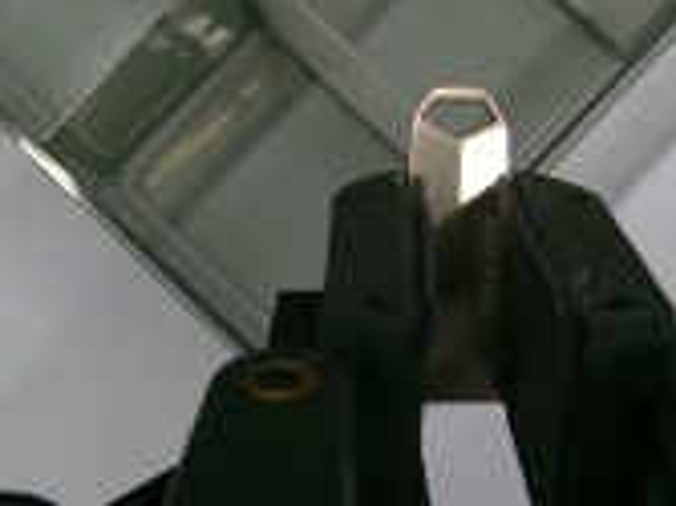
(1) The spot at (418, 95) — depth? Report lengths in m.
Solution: 0.189m
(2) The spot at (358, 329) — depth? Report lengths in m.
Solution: 0.076m
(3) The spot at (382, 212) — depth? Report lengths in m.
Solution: 0.093m
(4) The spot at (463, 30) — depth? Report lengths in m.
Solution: 0.190m
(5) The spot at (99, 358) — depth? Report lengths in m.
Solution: 0.189m
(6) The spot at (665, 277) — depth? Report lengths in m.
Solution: 0.182m
